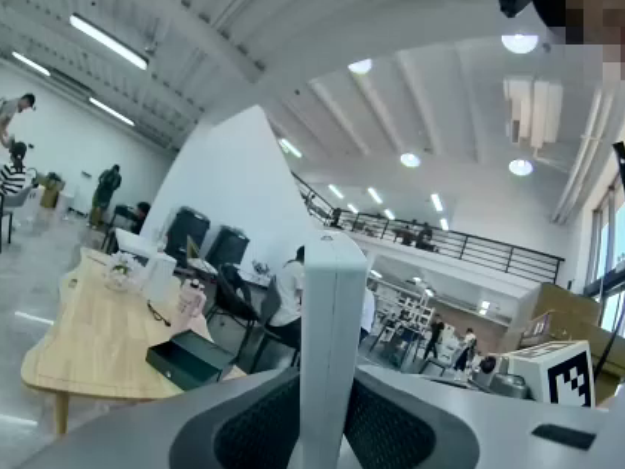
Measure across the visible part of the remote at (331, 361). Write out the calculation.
True span ≈ 2.0 cm
Edge pixels: (302, 360), (356, 363)
Span in pixels = √((356 - 302)² + (363 - 360)²) = 54 px
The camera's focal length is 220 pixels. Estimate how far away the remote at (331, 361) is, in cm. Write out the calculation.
Depth = focal length × true span / span in pixels = 220 × 2.0 / 54 = 8.1 cm
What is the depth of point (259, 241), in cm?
491.2
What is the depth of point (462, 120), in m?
4.591
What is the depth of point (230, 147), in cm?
388.5
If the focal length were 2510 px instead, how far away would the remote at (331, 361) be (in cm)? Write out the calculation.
Depth = focal length × true span / span in pixels = 2510 × 2.0 / 54 = 93.0 cm
